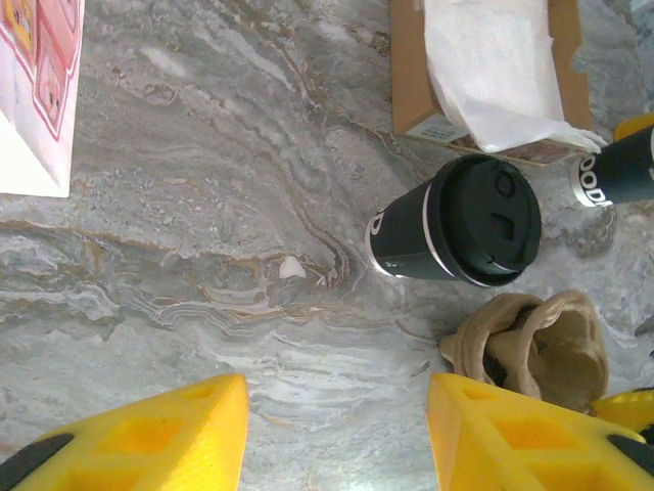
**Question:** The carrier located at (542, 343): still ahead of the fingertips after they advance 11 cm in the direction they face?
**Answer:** Yes

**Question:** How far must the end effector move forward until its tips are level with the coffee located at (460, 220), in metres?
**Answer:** 0.153 m

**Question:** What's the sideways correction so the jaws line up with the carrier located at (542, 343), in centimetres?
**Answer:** Right: 17.6 cm

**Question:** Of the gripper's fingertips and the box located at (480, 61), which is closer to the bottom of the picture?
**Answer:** The gripper's fingertips

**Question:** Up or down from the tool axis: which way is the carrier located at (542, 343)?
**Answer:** Down

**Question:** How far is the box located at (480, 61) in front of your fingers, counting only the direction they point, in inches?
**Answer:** 14.6 in

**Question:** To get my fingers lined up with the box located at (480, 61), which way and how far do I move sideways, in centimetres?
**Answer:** Right: 14.3 cm

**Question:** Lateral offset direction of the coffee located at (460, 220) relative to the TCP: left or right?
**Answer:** Right

